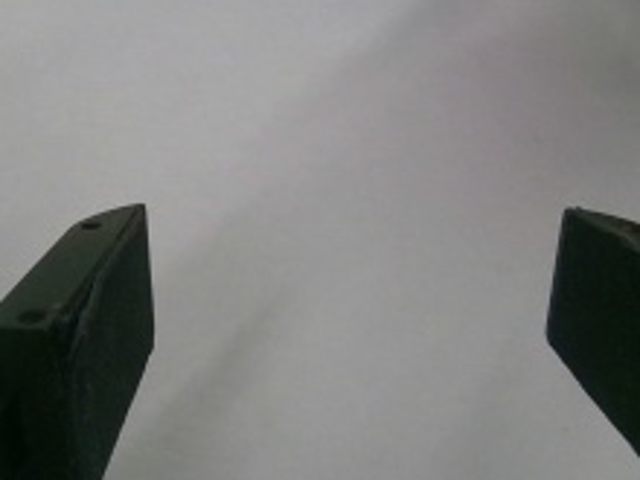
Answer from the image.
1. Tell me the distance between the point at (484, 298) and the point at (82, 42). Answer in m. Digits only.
0.151
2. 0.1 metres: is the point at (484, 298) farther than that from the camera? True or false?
true
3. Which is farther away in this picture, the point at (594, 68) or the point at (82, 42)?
point at (594, 68)
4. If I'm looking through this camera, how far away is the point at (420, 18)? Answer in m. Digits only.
0.256
